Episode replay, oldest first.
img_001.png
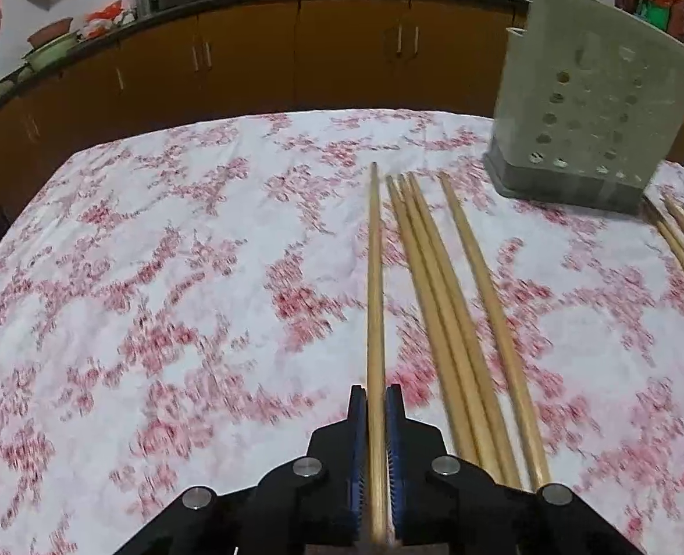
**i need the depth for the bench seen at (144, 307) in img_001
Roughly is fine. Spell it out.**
One hundred sixty-five millimetres.

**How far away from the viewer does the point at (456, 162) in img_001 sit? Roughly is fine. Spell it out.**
Two hundred forty-four millimetres.

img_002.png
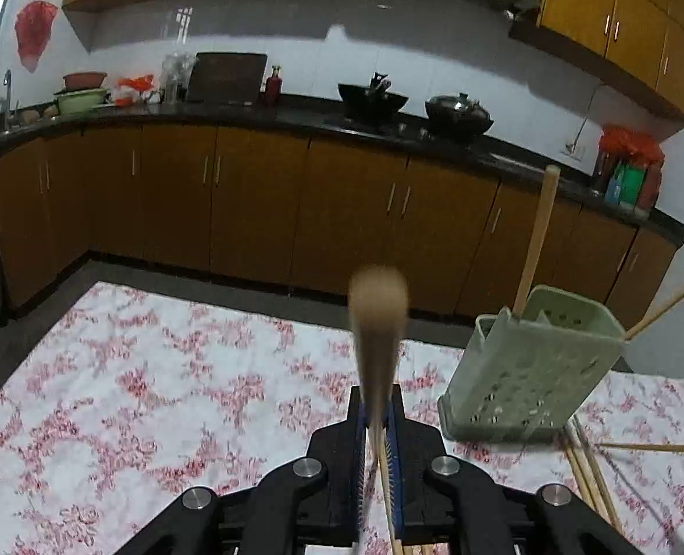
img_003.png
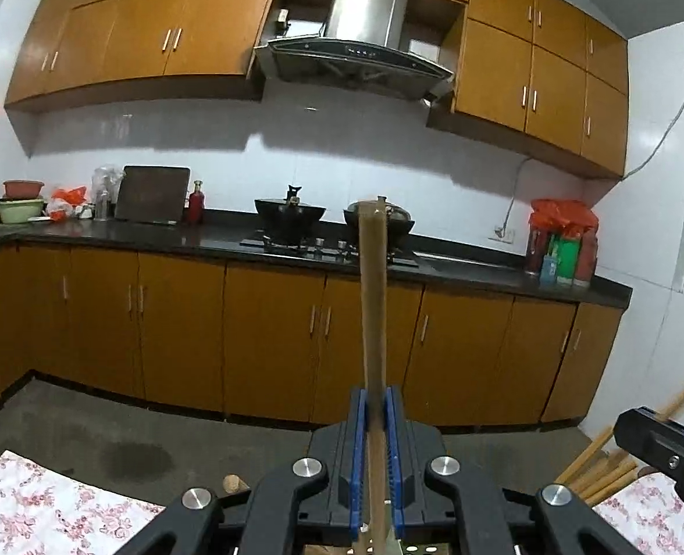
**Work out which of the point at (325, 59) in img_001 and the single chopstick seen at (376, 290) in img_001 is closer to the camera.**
The single chopstick seen at (376, 290) in img_001.

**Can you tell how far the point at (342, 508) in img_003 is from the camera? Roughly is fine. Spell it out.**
Sixty-five millimetres.

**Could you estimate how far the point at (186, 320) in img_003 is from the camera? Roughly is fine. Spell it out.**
One thousand three hundred twenty-one millimetres.

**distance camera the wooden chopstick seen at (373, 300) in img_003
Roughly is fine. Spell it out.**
Ninety-nine millimetres.

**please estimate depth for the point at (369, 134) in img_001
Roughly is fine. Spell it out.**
Two hundred seventy-seven millimetres.

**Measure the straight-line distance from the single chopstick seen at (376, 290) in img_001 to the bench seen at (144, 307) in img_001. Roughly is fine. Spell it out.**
One hundred eighteen millimetres.

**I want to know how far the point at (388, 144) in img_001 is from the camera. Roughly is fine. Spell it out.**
Two hundred sixty-four millimetres.

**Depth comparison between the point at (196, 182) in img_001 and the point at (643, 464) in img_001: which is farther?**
The point at (196, 182) in img_001.

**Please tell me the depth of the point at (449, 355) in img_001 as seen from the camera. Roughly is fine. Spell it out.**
One hundred thirty-seven millimetres.

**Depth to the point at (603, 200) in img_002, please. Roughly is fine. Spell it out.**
One thousand four hundred twenty-four millimetres.

